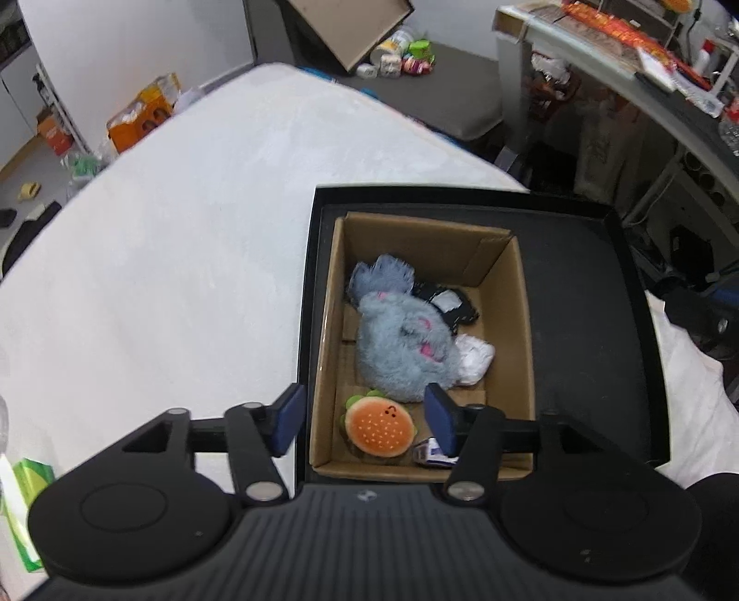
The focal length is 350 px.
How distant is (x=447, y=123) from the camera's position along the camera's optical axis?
1.730 ft

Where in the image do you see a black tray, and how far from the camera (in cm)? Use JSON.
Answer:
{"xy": [596, 333], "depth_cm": 34.2}

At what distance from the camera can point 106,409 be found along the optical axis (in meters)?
0.303

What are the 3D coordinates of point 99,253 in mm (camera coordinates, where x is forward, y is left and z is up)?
(394, 396, 82)

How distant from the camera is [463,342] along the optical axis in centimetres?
29.9

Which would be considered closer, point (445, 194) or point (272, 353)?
point (272, 353)

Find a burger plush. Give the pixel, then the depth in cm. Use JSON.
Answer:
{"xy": [378, 427], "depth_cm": 26.1}

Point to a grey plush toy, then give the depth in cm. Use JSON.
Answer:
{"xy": [401, 347], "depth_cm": 26.1}

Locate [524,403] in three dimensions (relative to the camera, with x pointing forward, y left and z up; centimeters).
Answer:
(22.9, -11.6, -7.0)

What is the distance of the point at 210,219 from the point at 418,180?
27.9 cm

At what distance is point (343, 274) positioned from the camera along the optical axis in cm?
32.0

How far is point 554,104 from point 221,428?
0.703 m

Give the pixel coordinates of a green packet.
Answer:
[23,499]

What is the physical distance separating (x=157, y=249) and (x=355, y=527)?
1.492 feet

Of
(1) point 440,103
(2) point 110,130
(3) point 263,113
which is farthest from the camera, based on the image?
(2) point 110,130

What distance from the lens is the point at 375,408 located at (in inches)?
10.52

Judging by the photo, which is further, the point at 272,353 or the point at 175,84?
the point at 175,84

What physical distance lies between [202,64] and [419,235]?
5.012ft

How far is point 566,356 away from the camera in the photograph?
332 mm

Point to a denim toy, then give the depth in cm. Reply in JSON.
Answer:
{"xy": [381, 275], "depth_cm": 31.1}

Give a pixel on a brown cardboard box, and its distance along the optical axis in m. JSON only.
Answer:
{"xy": [521, 324], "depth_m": 0.250}

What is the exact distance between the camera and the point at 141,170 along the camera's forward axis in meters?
0.462

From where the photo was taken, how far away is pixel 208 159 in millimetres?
461
